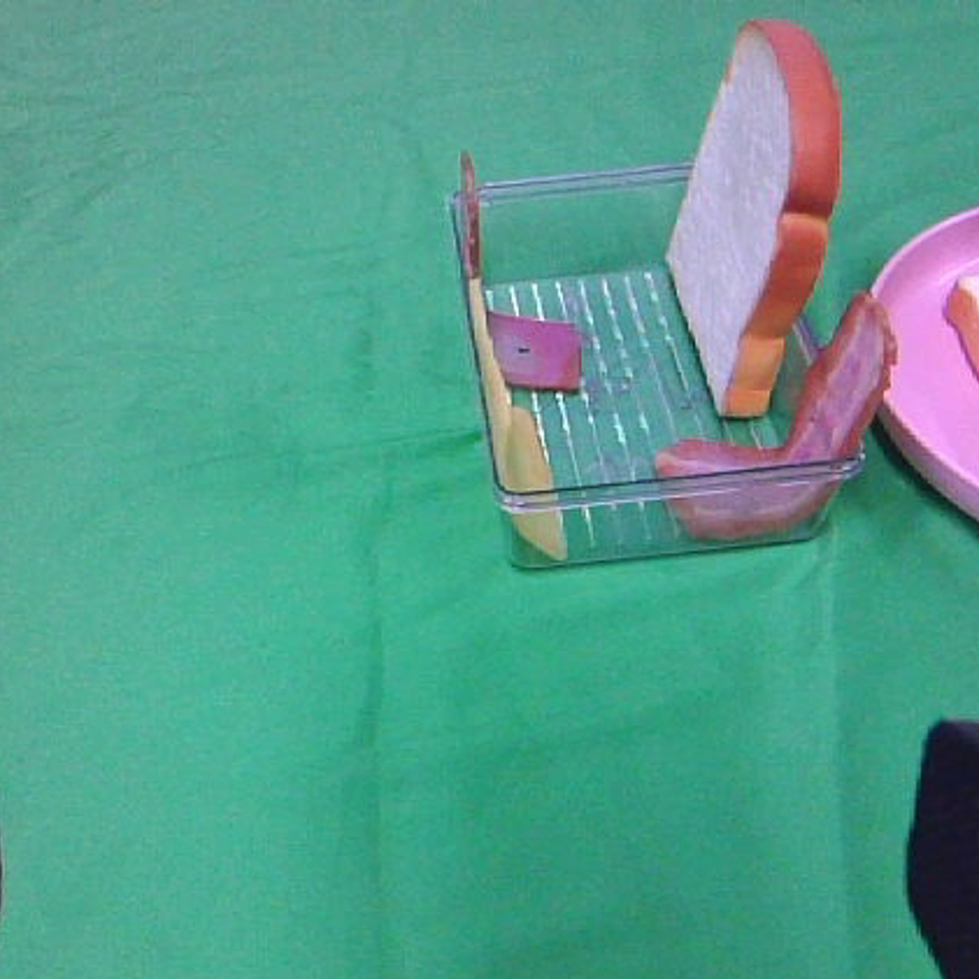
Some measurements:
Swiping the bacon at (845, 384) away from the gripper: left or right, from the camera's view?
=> right
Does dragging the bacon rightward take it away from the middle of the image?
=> yes
